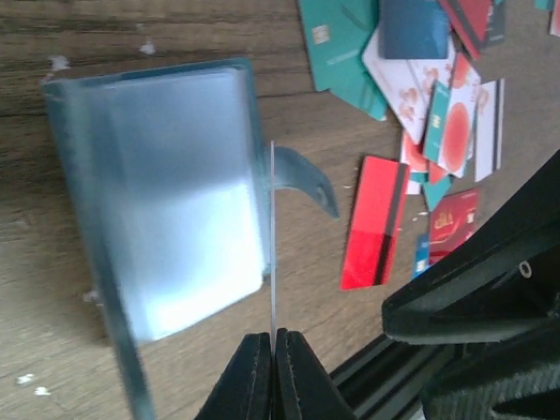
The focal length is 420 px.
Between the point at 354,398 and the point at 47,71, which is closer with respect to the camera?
the point at 47,71

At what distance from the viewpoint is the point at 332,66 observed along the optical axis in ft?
0.740

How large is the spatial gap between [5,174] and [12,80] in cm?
2.9

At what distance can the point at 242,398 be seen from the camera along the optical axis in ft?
0.207

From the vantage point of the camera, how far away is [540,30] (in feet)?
1.412

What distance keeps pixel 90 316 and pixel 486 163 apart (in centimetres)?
36.4

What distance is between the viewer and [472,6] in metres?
0.318

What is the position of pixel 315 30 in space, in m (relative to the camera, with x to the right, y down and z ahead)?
(0.018, -0.091, 0.212)

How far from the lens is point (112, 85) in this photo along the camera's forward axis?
136mm

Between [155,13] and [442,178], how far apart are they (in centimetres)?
25.0

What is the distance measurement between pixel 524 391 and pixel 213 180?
12.1 centimetres

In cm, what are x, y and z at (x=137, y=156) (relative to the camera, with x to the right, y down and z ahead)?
(-5.0, -1.9, 14.5)

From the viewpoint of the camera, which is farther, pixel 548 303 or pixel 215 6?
pixel 215 6

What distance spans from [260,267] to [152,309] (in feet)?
0.184

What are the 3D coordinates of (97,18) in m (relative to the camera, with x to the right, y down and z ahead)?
(-0.063, -0.066, 0.142)

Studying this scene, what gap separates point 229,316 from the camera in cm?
20.7

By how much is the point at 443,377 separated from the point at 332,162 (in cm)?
15.2

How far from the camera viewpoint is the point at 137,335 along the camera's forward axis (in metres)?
0.161

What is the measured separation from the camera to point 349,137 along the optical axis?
0.248 metres

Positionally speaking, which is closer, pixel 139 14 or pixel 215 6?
pixel 139 14

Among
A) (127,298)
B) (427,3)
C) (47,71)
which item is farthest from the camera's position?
(427,3)

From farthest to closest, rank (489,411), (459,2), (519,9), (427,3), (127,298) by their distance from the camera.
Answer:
(519,9) → (459,2) → (427,3) → (127,298) → (489,411)

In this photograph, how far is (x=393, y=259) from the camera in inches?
12.06
